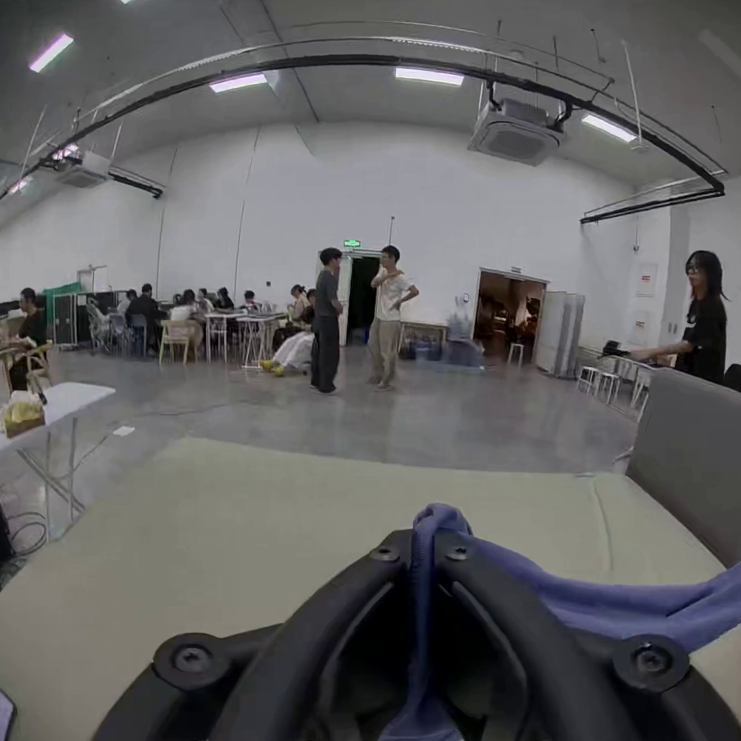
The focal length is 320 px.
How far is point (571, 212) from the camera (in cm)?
614.3
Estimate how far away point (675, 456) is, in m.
0.931
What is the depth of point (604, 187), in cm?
592.3
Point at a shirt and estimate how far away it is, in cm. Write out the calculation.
Pixel: (393, 287)
Opposite edges: (382, 320), (399, 271)
Span in pixels = sqrt((399 - 382)^2 + (320 - 271)^2) = 52 px
Actual span: about 62.2 cm
Depth = focal length * actual span / span in pixels = 320 * 62.2 / 52 = 382.8 cm
